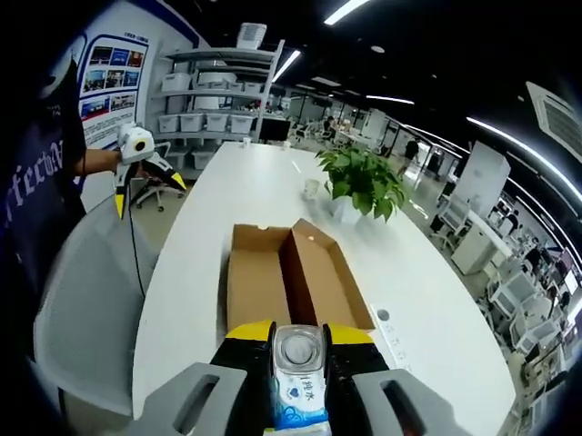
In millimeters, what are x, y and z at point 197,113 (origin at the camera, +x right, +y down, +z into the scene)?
(-1211, -1409, 1708)

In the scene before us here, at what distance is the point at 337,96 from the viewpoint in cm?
534.5

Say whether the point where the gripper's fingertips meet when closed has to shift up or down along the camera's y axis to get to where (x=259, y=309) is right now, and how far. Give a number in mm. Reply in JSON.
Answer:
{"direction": "down", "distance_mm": 111}

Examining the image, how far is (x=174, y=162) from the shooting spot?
1824mm

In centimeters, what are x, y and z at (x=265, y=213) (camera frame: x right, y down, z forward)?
(-12.9, -7.0, 69.4)

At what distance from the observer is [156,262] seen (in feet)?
1.303

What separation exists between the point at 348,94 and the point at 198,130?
5.633 metres

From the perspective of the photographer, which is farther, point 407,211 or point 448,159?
point 448,159

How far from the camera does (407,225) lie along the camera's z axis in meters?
0.973

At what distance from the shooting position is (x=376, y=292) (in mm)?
516

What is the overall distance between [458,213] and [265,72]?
3.886 m

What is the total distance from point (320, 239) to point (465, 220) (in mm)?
2929

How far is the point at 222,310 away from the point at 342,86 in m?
6.698

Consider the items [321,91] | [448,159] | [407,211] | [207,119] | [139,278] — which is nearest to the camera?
[139,278]

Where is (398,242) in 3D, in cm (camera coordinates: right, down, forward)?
(44.5, 4.0, 79.2)

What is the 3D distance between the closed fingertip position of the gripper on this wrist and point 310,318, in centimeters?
22.7

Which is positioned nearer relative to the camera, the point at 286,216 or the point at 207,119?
the point at 286,216

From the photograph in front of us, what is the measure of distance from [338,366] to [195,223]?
61.3cm

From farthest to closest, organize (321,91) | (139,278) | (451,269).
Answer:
1. (321,91)
2. (451,269)
3. (139,278)

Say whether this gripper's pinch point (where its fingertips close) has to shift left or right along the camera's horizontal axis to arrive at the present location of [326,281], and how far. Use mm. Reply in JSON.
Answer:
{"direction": "right", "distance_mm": 50}

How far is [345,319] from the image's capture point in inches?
15.91

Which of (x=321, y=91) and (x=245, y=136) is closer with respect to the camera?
(x=245, y=136)

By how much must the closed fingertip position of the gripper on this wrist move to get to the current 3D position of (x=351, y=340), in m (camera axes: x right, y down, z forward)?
(0.013, -0.004, -0.048)

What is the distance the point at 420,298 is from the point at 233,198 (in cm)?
79.0

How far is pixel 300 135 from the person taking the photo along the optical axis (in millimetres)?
4954

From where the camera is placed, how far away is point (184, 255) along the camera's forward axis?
0.445 m

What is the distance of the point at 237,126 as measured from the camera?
6.505ft
